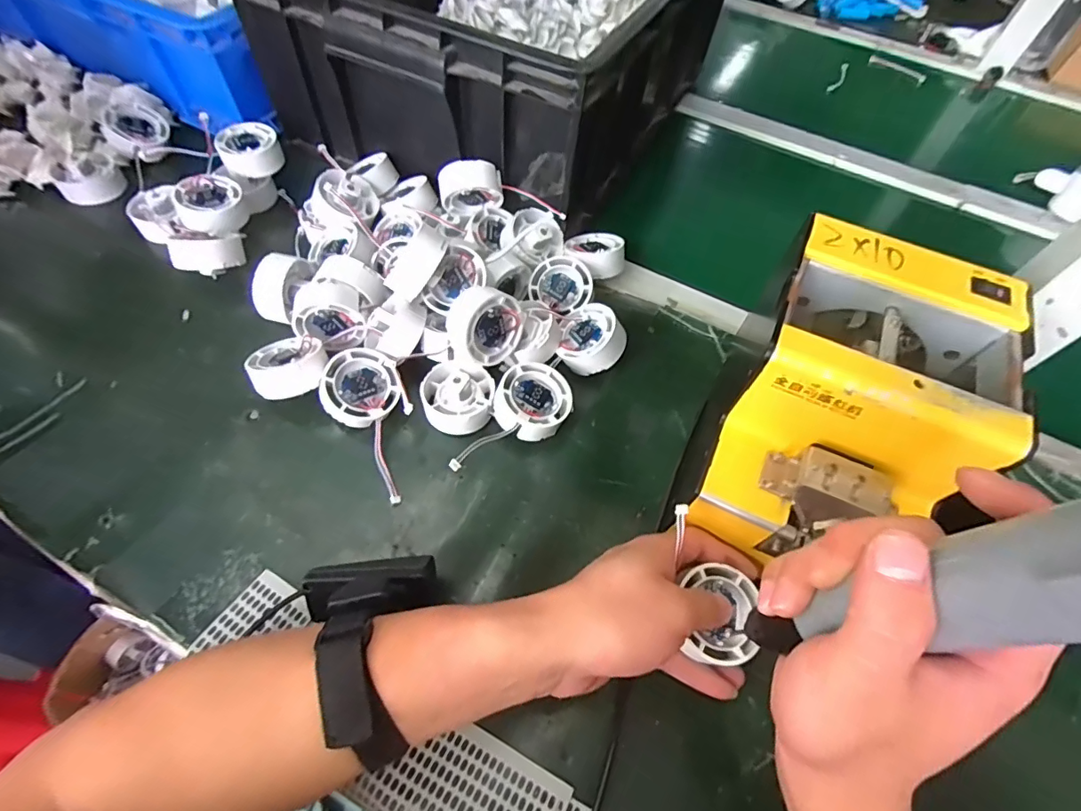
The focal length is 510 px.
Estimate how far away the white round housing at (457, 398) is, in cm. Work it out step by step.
Opposite edges: (418, 395), (493, 395)
Real size ≈ 5.7 cm
Size in pixels = 493 − 418 = 75 px
Distance from the camera = focal length × real size ÷ size in pixels = 510 × 5.7 ÷ 75 = 38.8 cm
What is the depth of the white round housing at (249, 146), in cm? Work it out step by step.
Opposite edges: (215, 150), (282, 150)
Real size ≈ 6.4 cm
Size in pixels = 282 − 215 = 67 px
Distance from the camera = focal length × real size ÷ size in pixels = 510 × 6.4 ÷ 67 = 48.7 cm
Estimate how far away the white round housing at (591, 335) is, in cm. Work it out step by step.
Opposite edges: (592, 302), (592, 375)
Real size ≈ 5.9 cm
Size in pixels = 375 − 302 = 73 px
Distance from the camera = focal length × real size ÷ size in pixels = 510 × 5.9 ÷ 73 = 41.2 cm
